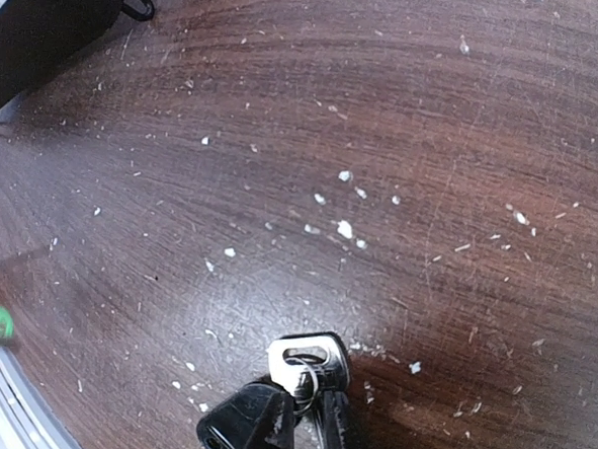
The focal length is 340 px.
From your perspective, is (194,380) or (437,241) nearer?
(437,241)

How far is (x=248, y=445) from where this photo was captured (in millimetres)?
63

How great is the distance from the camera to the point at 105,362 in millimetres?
141

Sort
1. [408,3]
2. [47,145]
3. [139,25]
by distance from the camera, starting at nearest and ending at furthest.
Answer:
1. [408,3]
2. [139,25]
3. [47,145]

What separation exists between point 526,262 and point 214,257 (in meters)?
0.097

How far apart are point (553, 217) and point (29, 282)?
275mm

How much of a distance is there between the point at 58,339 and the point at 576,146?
0.254 metres

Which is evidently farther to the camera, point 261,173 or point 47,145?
point 47,145

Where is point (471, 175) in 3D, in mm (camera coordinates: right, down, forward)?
(46, -13, 84)

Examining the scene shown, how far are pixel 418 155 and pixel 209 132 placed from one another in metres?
0.073

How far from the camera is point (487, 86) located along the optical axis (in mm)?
82

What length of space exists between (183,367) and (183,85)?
111mm

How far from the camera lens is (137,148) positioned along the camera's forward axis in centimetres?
13.6

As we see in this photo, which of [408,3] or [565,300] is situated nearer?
[565,300]

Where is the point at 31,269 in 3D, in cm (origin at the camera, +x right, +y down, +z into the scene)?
(-17.8, 3.0, 18.0)

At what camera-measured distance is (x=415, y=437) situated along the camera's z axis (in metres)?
0.085

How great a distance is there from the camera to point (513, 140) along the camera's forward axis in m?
0.079

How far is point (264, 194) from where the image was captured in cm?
10.9

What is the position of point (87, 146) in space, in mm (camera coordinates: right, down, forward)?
(-111, -41, 154)

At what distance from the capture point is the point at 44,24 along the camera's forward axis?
0.112 metres

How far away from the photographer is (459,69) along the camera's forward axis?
0.085 meters

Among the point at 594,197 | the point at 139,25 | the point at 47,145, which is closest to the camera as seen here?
the point at 594,197
